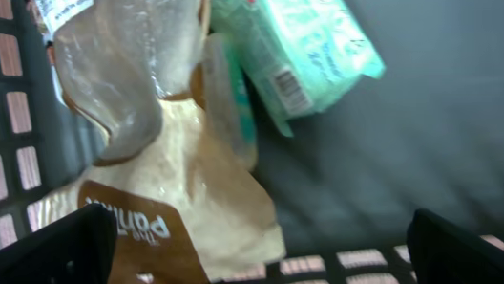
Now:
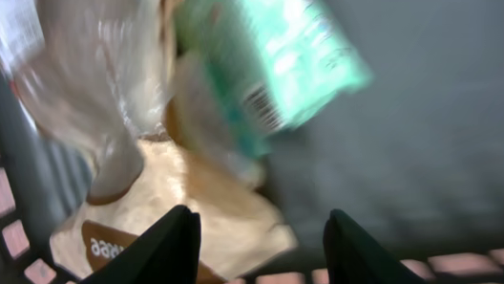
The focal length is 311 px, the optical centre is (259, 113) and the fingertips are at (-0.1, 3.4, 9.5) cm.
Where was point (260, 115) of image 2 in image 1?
[285, 96]
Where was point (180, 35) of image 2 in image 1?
[213, 21]
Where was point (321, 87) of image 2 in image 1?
[344, 71]
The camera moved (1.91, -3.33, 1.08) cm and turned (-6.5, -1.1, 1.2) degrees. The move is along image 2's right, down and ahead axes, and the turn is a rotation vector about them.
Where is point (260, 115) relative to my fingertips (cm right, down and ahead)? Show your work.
In image 1: (285, 96)
Lens distortion: small
Without the rotation = (285, 96) rotated by (6.5, 1.1, -1.2) degrees = (291, 60)
Shift in y = 60 − 115 = -55 px
Pixels from centre = 60 − 113 = -53 px
Depth = (focal length × move down − pixels from centre × move ahead) ÷ shift = (311 × (-3.33) − (-53) × 1.08) ÷ (-55) = (-1035.63 − (-57.24)) ÷ (-55) = -978.39 ÷ (-55) = 17.8 cm
Right of the camera = (x − centre x) × depth ÷ focal length = (260 − 259) × 17.8 ÷ 311 = 0.1 cm
Down from the camera = (y − centre y) × depth ÷ focal length = (115 − 113) × 17.8 ÷ 311 = 0.1 cm
Offset = (right, down, depth) − fingertips = (0.1, 0.1, 17.8) − (-0.1, 3.4, 9.5) = (0.2, -3.3, 8.3) cm
Between the fingers? no
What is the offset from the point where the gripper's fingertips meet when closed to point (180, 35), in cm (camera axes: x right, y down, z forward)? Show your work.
In image 1: (213, 21)
Lens distortion: small
Without the rotation = (213, 21) rotated by (6.5, 1.1, -1.2) degrees = (215, -18)
Shift in y = -18 − 35 = -53 px
Pixels from centre = -18 − 113 = -131 px
Depth = (focal length × move down − pixels from centre × move ahead) ÷ shift = (311 × (-3.33) − (-131) × 1.08) ÷ (-53) = (-1035.63 − (-141.48)) ÷ (-53) = -894.15 ÷ (-53) = 16.9 cm
Right of the camera = (x − centre x) × depth ÷ focal length = (180 − 259) × 16.9 ÷ 311 = -4.3 cm
Down from the camera = (y − centre y) × depth ÷ focal length = (35 − 113) × 16.9 ÷ 311 = -4.2 cm
Offset = (right, down, depth) − fingertips = (-4.3, -4.2, 16.9) − (-0.1, 3.4, 9.5) = (-4.2, -7.6, 7.4) cm
Between the fingers? no
